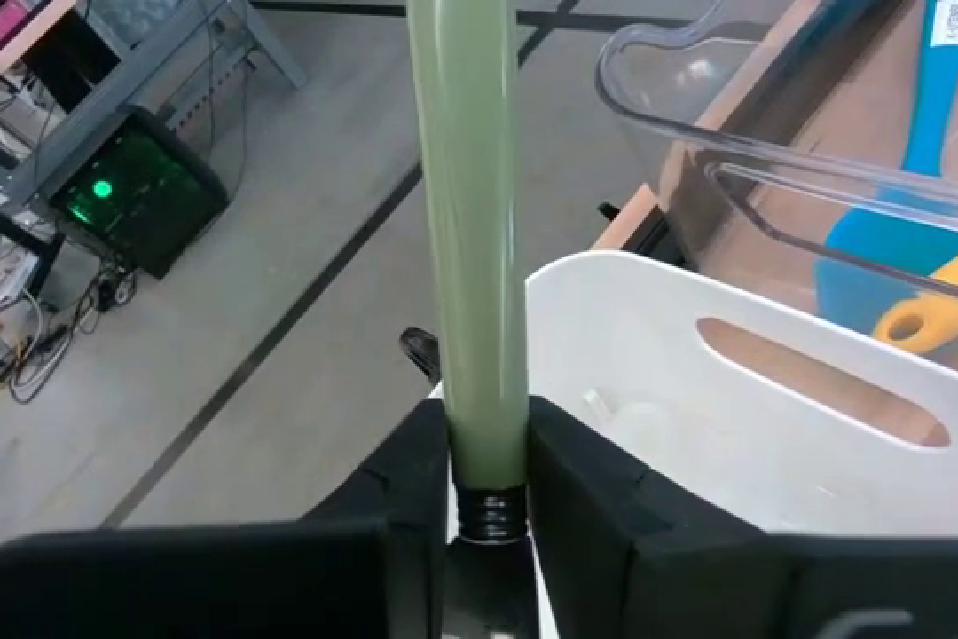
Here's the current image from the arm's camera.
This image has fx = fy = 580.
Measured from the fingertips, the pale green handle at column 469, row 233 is 4.3 centimetres away.
